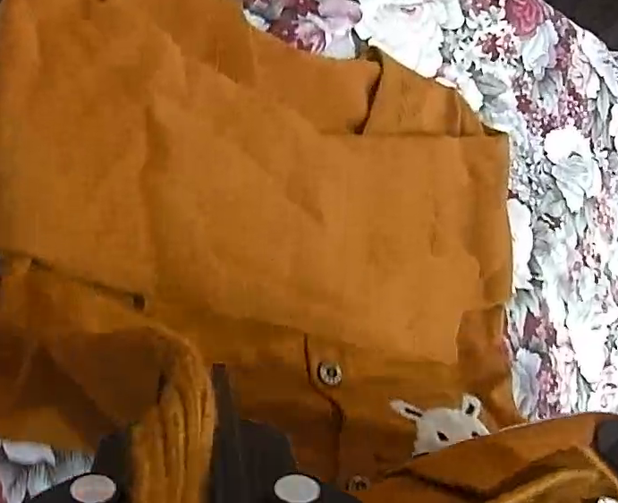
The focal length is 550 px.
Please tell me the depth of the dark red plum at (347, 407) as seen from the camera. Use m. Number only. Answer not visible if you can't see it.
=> not visible
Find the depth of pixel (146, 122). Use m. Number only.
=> 0.216
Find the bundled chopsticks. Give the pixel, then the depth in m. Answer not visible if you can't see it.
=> not visible
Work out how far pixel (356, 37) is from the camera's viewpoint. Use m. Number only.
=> 0.309
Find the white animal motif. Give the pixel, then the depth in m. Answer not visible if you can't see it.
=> (445, 426), 0.298 m
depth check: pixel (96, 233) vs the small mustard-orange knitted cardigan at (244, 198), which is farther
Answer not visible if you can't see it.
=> small mustard-orange knitted cardigan at (244, 198)
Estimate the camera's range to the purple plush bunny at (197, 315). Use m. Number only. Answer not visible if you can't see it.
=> not visible
